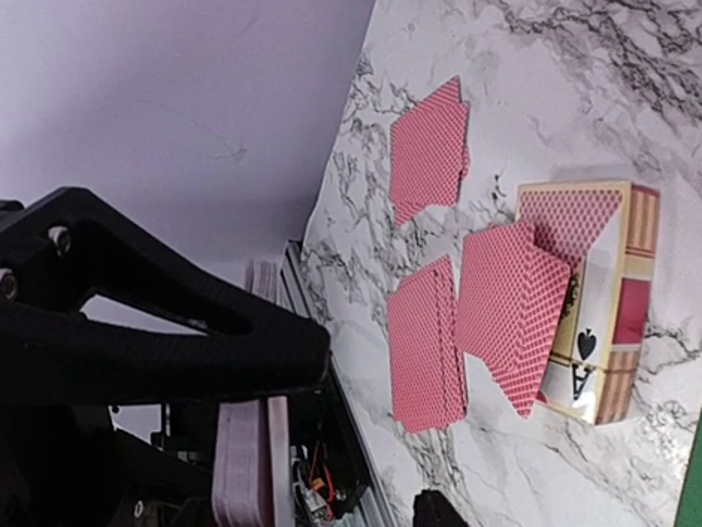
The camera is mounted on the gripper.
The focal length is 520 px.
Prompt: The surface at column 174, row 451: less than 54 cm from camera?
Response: yes

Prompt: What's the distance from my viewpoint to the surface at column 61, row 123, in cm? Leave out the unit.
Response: 44.7

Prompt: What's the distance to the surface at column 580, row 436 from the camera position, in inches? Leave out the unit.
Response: 7.8

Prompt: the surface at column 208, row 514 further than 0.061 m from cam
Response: yes

